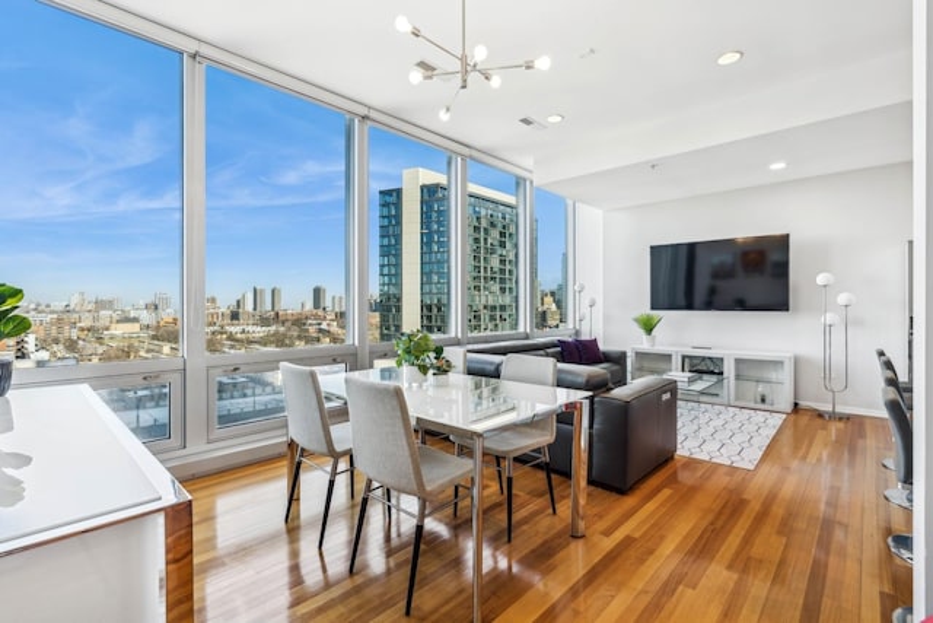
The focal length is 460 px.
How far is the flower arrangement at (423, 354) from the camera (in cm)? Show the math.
Opposite edges: (395, 361), (451, 361)
Physical size ~ 33.6 cm
Size in pixels = 451 - 395 = 56 px
Depth = focal length * physical size / size in pixels = 460 * 33.6 / 56 = 276.0 cm
